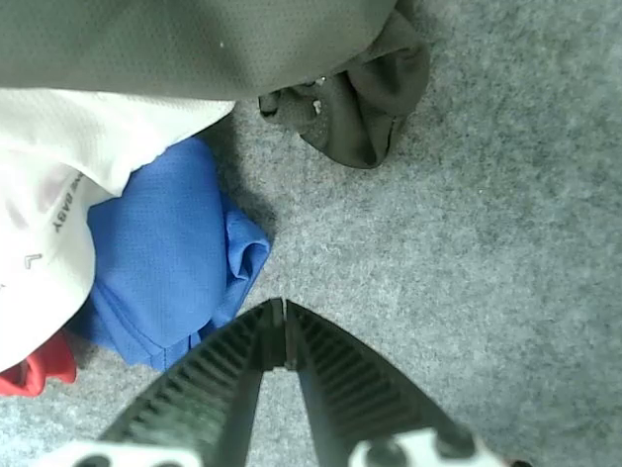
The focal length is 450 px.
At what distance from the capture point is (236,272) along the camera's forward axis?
0.179 m

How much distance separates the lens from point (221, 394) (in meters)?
0.092

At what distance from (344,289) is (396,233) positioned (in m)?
0.033

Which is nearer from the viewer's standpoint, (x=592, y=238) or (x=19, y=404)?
(x=592, y=238)

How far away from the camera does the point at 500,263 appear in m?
0.189

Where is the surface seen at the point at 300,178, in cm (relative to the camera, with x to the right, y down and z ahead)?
(-0.5, -2.3, 18.4)

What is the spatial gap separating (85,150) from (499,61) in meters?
0.148

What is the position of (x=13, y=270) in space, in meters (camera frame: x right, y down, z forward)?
(-0.080, 0.010, 0.121)

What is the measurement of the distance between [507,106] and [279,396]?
160mm

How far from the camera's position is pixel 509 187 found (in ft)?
0.595

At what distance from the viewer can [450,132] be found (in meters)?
0.177

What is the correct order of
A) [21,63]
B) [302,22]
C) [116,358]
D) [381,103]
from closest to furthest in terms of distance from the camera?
[21,63], [302,22], [381,103], [116,358]

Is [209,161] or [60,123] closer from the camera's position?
[60,123]

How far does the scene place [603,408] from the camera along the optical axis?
201mm

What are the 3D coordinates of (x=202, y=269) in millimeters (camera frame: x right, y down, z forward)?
(-41, 14, 167)

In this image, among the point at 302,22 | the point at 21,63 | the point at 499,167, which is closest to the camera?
the point at 21,63

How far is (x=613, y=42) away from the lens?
16.6 cm

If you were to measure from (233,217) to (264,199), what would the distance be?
0.74 inches

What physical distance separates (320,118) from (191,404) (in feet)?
0.360

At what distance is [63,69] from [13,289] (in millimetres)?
64

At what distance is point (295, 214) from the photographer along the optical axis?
7.40 inches

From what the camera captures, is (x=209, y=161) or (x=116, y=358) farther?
(x=116, y=358)

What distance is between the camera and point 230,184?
18.7 centimetres
